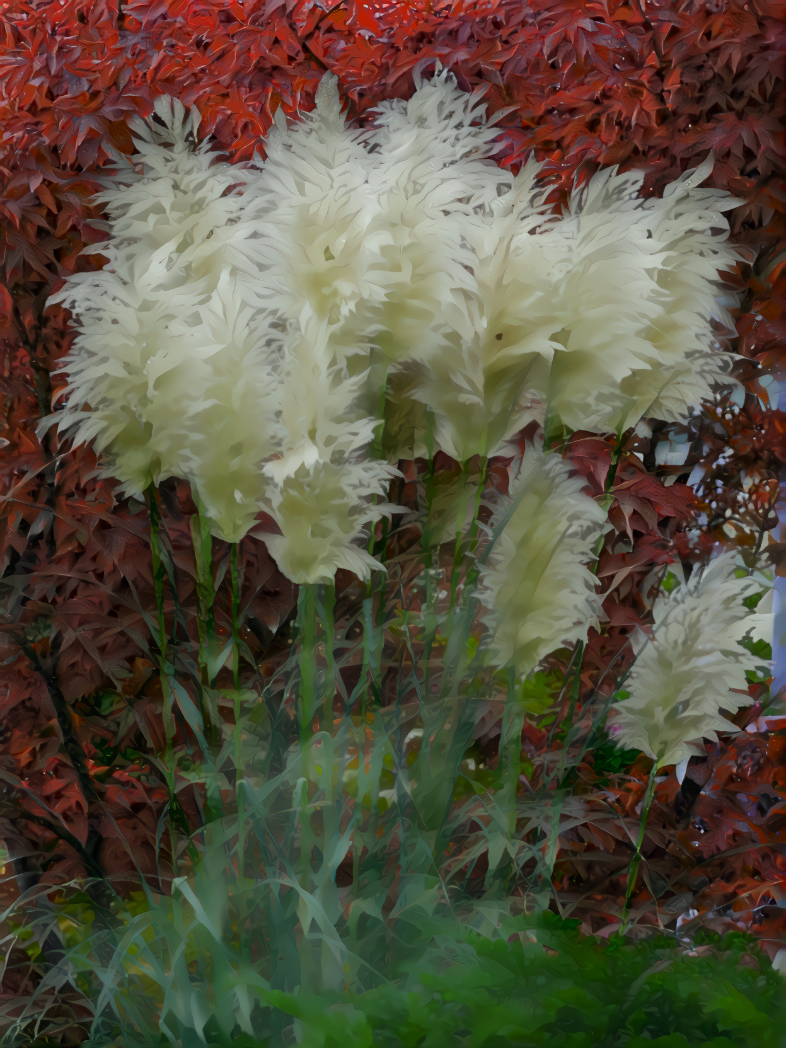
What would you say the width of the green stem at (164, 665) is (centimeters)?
1.2 centimeters
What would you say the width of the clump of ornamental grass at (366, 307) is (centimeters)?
118.8 centimeters
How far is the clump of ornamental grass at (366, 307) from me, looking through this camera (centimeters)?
187.4 centimeters
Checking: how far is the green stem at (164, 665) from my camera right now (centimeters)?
213.0 centimeters
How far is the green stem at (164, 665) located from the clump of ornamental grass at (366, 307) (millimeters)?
800 millimeters
